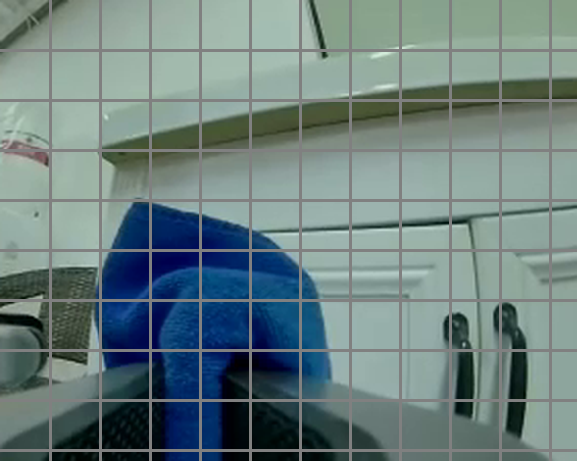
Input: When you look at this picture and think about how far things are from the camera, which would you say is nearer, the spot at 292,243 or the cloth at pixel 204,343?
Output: The cloth at pixel 204,343
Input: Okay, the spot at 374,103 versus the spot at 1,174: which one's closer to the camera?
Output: The spot at 374,103
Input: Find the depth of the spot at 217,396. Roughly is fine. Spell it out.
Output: Ten centimetres
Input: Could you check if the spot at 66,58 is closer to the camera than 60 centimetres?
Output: No
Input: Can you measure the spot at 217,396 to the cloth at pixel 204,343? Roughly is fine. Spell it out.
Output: Two centimetres
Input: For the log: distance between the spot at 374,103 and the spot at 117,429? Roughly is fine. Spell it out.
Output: Twenty-six centimetres
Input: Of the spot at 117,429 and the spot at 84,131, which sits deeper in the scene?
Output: The spot at 84,131
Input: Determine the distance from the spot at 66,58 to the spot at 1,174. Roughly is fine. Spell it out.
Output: One hundred two centimetres
